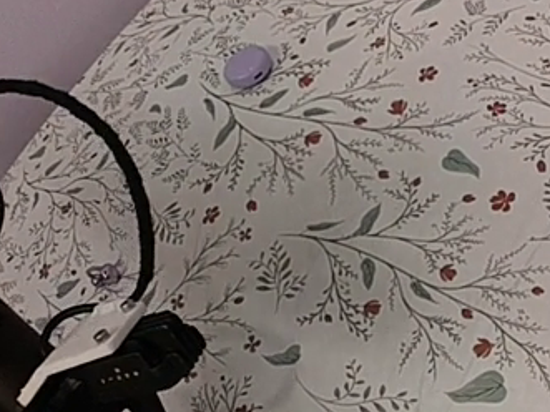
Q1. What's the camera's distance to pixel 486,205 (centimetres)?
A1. About 35.1 centimetres

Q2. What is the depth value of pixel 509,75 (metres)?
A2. About 0.398 metres

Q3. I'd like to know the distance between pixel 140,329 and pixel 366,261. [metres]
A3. About 0.183 metres

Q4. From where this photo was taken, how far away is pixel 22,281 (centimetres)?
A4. About 56.0 centimetres

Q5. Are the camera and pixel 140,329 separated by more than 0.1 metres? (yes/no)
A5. Yes

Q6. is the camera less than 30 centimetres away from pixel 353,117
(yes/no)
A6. No

